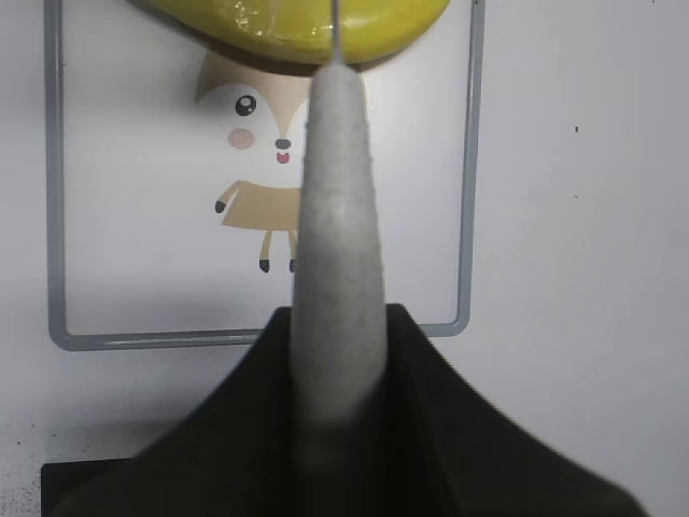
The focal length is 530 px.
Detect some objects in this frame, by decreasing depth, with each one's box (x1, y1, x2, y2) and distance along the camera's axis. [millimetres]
white cutting board: [62, 0, 472, 335]; 274 mm
yellow banana: [147, 0, 449, 64]; 250 mm

